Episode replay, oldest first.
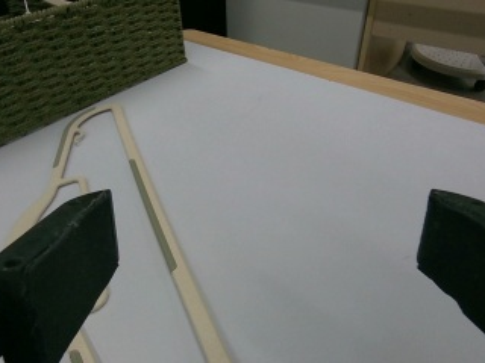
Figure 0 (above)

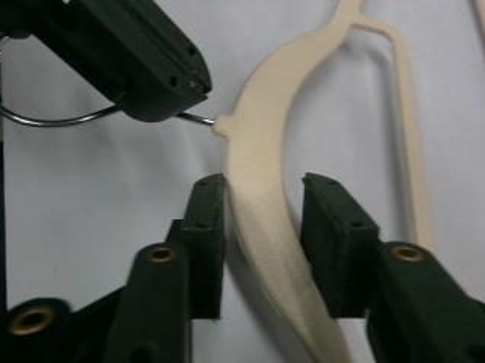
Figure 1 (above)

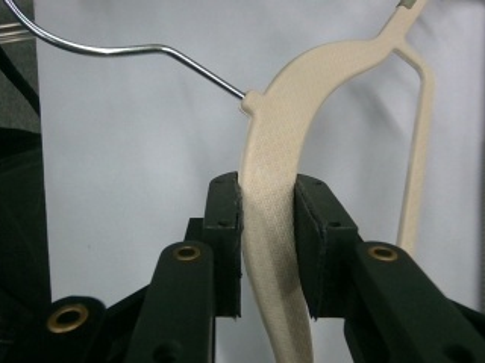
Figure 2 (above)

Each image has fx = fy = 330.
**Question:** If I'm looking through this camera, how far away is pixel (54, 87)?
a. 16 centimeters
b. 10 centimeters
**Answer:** a.

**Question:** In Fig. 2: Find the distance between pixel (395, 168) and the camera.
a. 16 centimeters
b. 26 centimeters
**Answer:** a.

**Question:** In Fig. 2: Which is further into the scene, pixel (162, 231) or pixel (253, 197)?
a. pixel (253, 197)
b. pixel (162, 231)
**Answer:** b.

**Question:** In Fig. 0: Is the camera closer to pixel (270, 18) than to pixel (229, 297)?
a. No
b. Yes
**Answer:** a.

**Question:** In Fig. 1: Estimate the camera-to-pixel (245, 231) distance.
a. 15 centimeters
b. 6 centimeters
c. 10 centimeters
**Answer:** c.

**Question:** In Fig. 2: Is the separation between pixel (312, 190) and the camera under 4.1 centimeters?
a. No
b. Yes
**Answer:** a.

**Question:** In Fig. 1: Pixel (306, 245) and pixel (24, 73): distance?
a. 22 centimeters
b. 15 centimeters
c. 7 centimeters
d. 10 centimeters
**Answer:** b.

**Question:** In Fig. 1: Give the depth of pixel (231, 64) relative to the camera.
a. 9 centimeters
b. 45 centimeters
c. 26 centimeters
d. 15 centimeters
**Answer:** d.

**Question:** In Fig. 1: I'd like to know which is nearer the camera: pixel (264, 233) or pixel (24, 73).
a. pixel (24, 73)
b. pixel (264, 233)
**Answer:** b.

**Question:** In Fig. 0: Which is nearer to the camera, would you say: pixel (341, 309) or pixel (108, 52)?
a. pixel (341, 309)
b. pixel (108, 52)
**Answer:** a.

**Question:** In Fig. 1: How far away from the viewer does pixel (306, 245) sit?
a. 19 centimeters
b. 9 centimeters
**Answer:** b.

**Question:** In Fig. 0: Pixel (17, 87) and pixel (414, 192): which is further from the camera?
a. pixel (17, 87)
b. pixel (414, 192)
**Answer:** a.

